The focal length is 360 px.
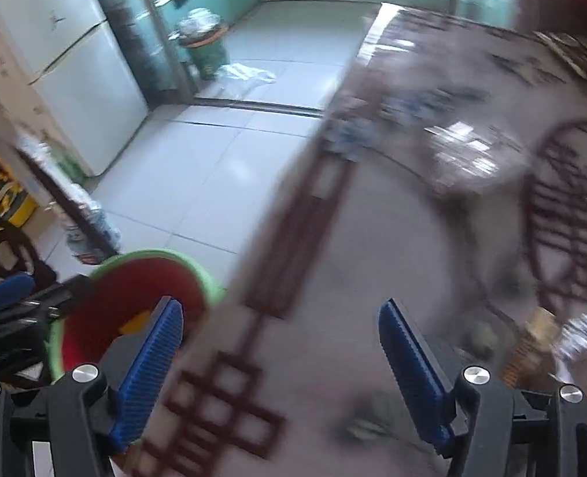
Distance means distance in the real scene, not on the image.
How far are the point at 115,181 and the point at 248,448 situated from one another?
1565mm

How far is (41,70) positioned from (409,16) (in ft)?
4.448

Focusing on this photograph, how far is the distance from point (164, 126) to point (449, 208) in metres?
1.653

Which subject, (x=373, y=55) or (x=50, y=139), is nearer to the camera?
(x=373, y=55)

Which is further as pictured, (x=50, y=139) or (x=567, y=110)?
(x=50, y=139)

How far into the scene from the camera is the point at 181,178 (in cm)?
143.7

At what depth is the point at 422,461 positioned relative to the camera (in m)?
0.206

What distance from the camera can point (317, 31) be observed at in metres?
1.979

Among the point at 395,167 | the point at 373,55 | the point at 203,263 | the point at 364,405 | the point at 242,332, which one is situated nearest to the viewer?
the point at 364,405

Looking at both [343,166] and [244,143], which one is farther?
[244,143]

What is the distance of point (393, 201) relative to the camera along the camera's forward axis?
1.067ft

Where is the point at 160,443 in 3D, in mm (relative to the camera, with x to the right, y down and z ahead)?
(-104, 166, 236)

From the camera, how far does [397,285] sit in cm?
28.1

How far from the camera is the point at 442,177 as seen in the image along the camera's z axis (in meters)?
0.331

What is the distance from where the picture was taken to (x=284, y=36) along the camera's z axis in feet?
6.526

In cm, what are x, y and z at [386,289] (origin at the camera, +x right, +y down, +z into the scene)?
(7.5, 4.2, 28.1)

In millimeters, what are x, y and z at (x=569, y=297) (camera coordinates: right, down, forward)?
(247, 57, 244)

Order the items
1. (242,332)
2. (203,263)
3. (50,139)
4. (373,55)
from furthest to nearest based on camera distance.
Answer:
1. (50,139)
2. (203,263)
3. (373,55)
4. (242,332)

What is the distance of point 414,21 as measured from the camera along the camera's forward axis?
50.8 centimetres

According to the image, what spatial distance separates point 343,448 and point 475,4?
121.0 centimetres

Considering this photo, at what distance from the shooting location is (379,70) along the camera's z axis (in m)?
0.436

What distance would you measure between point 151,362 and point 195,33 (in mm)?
1932

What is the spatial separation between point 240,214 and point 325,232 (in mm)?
1000
